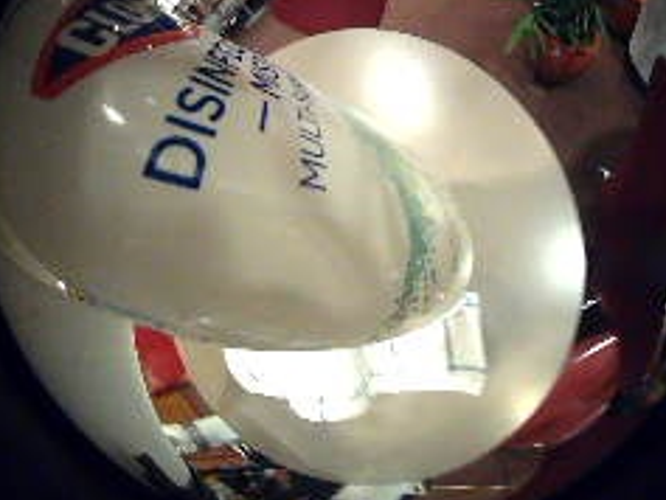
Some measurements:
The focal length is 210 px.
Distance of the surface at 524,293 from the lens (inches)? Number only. 6
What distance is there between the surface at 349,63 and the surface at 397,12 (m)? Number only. 1.66
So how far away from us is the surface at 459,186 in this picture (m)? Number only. 0.18
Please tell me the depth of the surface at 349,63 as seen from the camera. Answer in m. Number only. 0.25
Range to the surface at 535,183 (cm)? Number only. 14
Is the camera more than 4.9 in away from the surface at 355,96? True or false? True.
